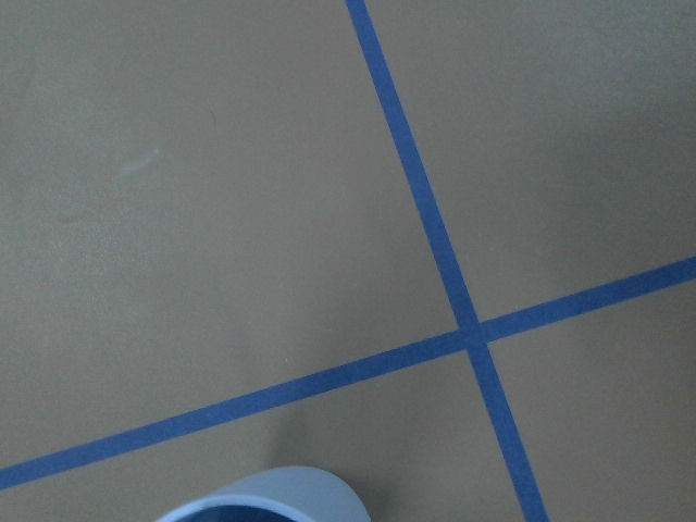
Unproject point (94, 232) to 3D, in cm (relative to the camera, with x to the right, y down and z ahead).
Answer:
(-13.8, -1.7, 27.5)

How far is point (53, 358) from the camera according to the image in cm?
26.5

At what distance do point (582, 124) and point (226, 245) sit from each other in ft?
0.631

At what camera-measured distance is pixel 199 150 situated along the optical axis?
276 millimetres

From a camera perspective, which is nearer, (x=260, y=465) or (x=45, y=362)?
(x=260, y=465)

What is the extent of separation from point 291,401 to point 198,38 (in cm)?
20.9

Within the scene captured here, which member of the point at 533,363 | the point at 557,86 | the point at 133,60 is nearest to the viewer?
the point at 533,363

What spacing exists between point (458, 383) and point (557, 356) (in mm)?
48

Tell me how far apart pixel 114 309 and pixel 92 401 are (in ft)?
0.158

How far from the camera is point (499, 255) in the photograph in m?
0.249

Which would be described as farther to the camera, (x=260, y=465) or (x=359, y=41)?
(x=359, y=41)

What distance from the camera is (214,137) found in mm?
277

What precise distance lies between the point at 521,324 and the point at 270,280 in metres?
0.126

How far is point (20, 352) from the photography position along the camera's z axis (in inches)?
10.54

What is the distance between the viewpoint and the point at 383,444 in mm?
240

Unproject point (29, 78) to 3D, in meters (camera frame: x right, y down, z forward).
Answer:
(-0.188, -0.109, 0.296)

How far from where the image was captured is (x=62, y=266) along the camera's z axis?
0.274 metres

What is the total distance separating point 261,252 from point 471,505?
0.517 feet

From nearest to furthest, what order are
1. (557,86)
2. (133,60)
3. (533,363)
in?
(533,363)
(557,86)
(133,60)

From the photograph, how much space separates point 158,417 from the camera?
254mm

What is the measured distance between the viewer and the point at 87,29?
0.977ft

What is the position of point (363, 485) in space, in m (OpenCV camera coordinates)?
(0.007, 0.104, 0.238)

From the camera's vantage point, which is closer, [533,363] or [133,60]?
[533,363]
